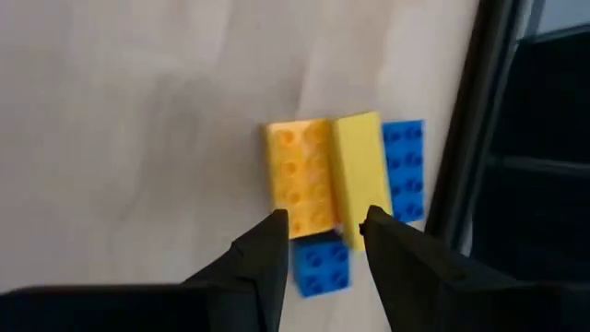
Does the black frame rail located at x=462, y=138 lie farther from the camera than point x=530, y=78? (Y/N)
N.

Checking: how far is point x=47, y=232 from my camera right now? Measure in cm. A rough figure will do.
About 14 centimetres.

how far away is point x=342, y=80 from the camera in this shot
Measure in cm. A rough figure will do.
About 18 centimetres.

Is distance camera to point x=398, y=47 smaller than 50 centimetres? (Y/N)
Y.

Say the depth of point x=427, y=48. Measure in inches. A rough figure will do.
About 8 inches.

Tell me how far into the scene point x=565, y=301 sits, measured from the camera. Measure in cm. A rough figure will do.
About 3 centimetres.

